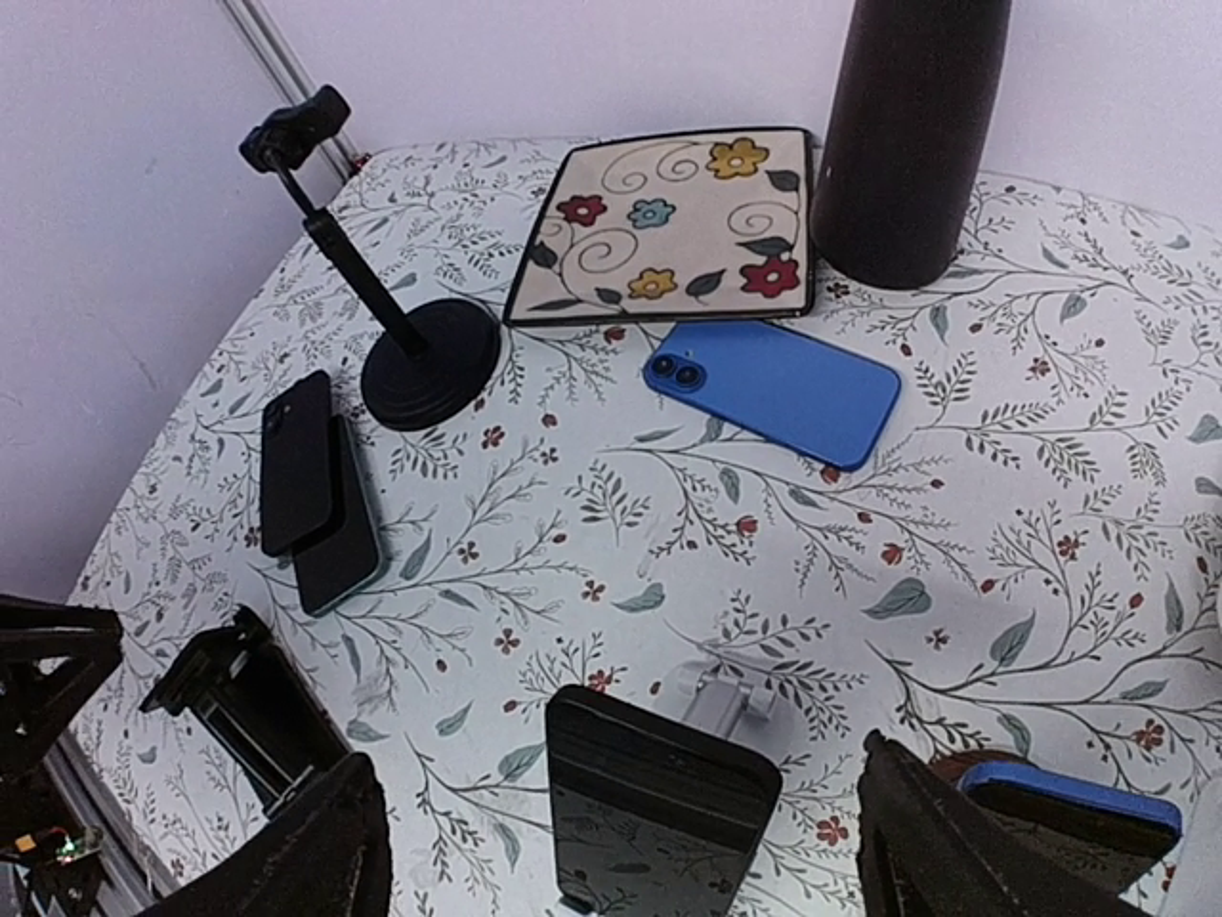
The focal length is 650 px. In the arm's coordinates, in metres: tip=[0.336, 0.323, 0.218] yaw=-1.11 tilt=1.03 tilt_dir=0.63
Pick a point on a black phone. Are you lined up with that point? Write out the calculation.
Black phone: pixel (663, 807)
Going straight down, the gripper lands at: (703, 800)
Error right in the picture: about -0.014 m
Error up in the picture: about -0.001 m
Picture right, in the arm's axes = (cos(yaw), sin(yaw)) = (cos(-1.11), sin(-1.11)) = (0.445, -0.896)
Picture up, in the arm's axes = (-sin(yaw), cos(yaw)) = (0.896, 0.445)
Move = error right * picture right + error up * picture up = -0.014 * (0.445, -0.896) + (-0.001) * (0.896, 0.445) = (-0.007, 0.012) m
New position = tip + move = (0.336, 0.323) + (-0.007, 0.012) = (0.329, 0.335) m
Distance to move = sqrt((-0.007)^2 + 0.012^2) = 0.014 m
Lined up (within 0.02 m)? 0.014 < 0.02, so yes
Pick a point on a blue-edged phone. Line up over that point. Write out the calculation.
Blue-edged phone: pixel (787, 386)
Going straight down, the gripper lands at: (703, 800)
Error right in the picture: about 0.048 m
Error up in the picture: about 0.221 m
Picture right, in the arm's axes = (cos(yaw), sin(yaw)) = (cos(-1.11), sin(-1.11)) = (0.445, -0.896)
Picture up, in the arm's axes = (-sin(yaw), cos(yaw)) = (0.896, 0.445)
Move = error right * picture right + error up * picture up = 0.048 * (0.445, -0.896) + 0.221 * (0.896, 0.445) = (0.219, 0.055) m
New position = tip + move = (0.336, 0.323) + (0.219, 0.055) = (0.555, 0.378) m
Distance to move = sqrt(0.219^2 + 0.055^2) = 0.226 m
Already lined up (within 0.02 m)? 0.226 >= 0.02, so no
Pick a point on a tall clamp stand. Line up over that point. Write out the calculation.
Tall clamp stand: pixel (434, 358)
Going straight down, the gripper lands at: (703, 800)
Error right in the picture: about -0.182 m
Error up in the picture: about 0.292 m
Picture right, in the arm's axes = (cos(yaw), sin(yaw)) = (cos(-1.11), sin(-1.11)) = (0.445, -0.896)
Picture up, in the arm's axes = (-sin(yaw), cos(yaw)) = (0.896, 0.445)
Move = error right * picture right + error up * picture up = -0.182 * (0.445, -0.896) + 0.292 * (0.896, 0.445) = (0.181, 0.293) m
New position = tip + move = (0.336, 0.323) + (0.181, 0.293) = (0.517, 0.616) m
Distance to move = sqrt(0.181^2 + 0.293^2) = 0.344 m
Already lined up (within 0.02 m)? 0.344 >= 0.02, so no
